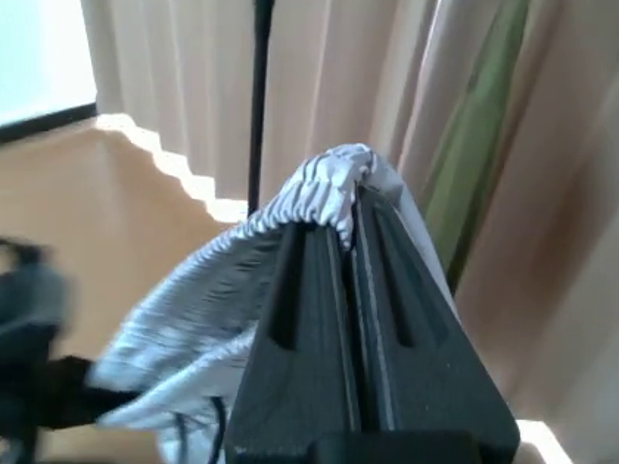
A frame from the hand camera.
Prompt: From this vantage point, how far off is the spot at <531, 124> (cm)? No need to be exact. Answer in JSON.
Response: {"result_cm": 69}

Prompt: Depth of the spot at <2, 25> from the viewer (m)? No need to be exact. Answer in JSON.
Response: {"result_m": 1.62}

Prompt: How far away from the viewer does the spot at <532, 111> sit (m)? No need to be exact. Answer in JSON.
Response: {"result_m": 0.68}

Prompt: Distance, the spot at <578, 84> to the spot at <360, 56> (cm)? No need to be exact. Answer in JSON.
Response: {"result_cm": 34}

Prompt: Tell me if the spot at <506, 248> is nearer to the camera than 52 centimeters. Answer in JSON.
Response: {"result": false}

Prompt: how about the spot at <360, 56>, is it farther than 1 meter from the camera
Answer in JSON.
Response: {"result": false}

